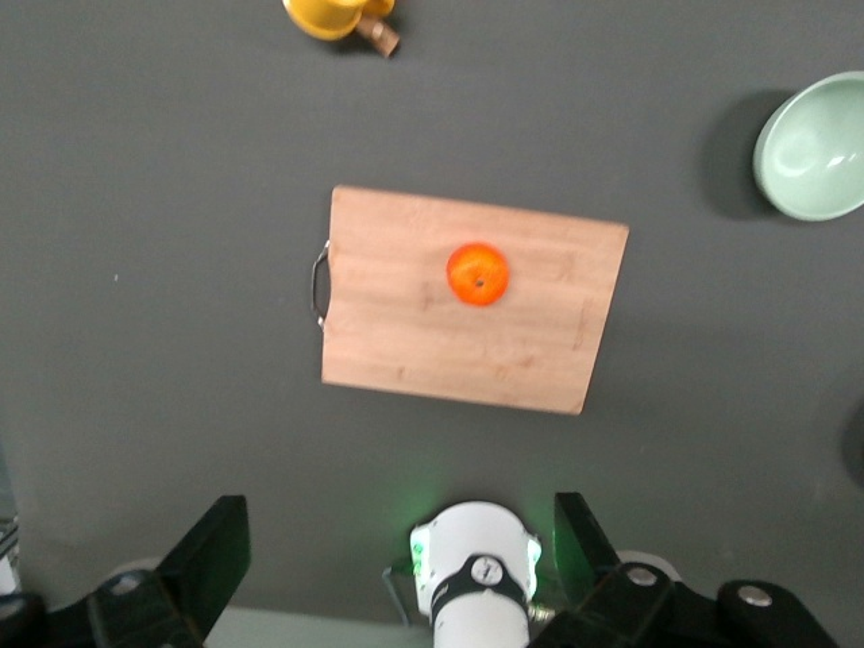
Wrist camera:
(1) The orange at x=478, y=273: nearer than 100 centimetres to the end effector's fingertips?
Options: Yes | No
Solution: Yes
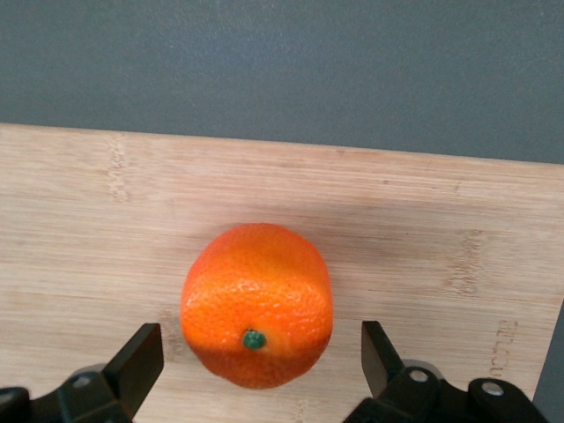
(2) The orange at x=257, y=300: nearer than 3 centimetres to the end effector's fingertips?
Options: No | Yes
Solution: No
